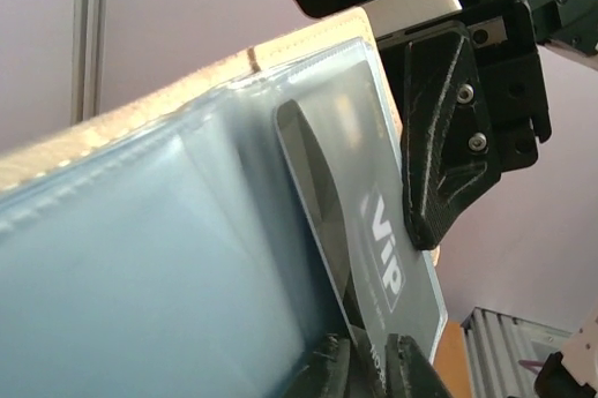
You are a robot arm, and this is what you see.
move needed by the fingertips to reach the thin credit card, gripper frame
Left: 0.7 cm, up: 4.2 cm, forward: 2.3 cm
